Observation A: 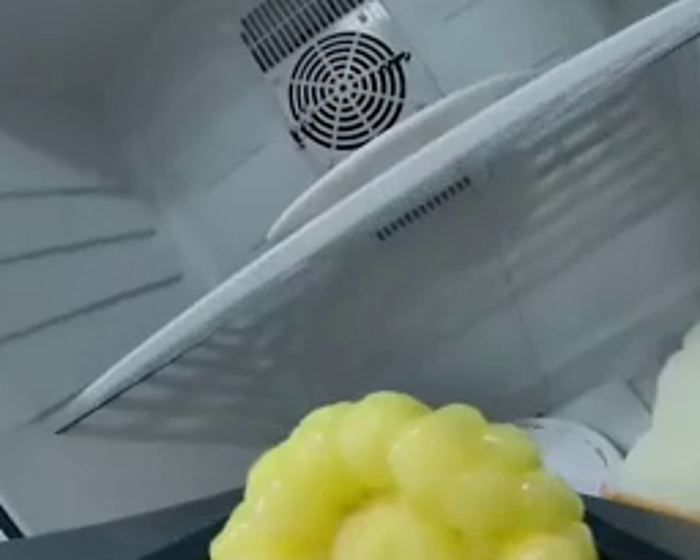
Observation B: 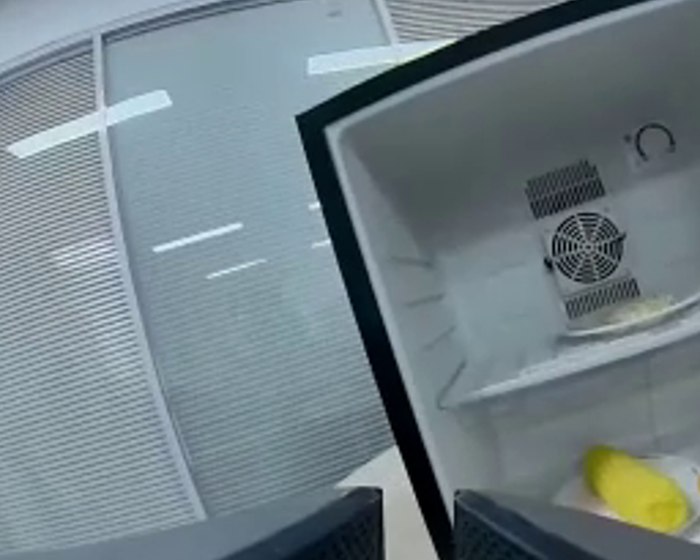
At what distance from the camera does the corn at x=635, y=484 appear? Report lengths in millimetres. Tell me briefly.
270 millimeters or so.
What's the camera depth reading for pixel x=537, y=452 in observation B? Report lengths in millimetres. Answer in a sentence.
It's about 440 millimeters away.
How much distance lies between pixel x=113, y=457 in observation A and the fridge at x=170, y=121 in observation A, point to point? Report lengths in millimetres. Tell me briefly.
Looks like 240 millimeters.
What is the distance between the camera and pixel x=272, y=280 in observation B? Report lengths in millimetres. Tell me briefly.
Estimated at 1317 millimeters.
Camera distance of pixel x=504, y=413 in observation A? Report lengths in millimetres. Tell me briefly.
Maybe 279 millimeters.
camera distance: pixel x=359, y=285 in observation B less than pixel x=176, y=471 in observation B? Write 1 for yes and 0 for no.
1
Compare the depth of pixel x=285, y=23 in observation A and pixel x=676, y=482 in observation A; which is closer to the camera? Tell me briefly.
Pixel x=676, y=482 in observation A, it seems.
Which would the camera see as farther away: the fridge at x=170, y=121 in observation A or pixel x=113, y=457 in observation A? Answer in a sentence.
The fridge at x=170, y=121 in observation A is further away.
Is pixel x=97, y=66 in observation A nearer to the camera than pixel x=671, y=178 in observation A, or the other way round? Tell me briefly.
Pixel x=671, y=178 in observation A, by the look of it.
